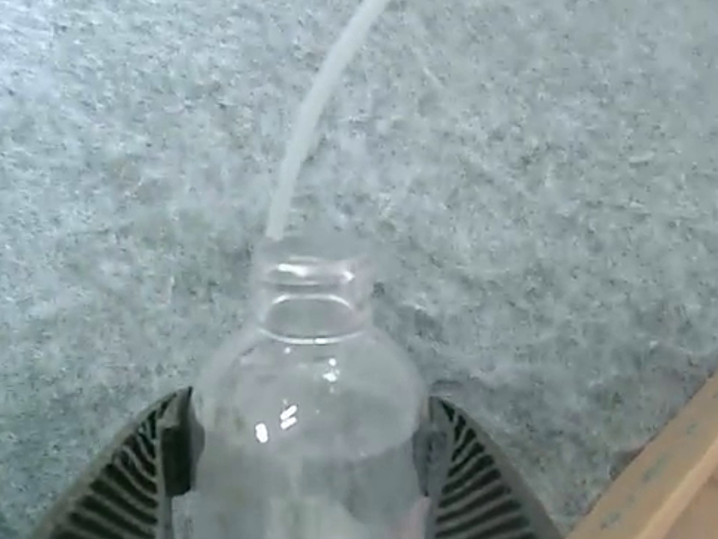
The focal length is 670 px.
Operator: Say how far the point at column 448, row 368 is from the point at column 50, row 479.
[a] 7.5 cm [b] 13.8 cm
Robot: b
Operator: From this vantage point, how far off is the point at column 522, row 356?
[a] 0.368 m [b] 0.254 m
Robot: b
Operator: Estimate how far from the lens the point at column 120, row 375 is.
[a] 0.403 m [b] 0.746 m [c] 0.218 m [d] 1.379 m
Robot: c
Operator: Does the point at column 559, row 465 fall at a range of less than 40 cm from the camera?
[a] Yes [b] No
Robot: a
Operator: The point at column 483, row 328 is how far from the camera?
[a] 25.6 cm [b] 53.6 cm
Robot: a
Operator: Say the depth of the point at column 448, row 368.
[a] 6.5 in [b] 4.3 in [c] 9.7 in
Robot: c
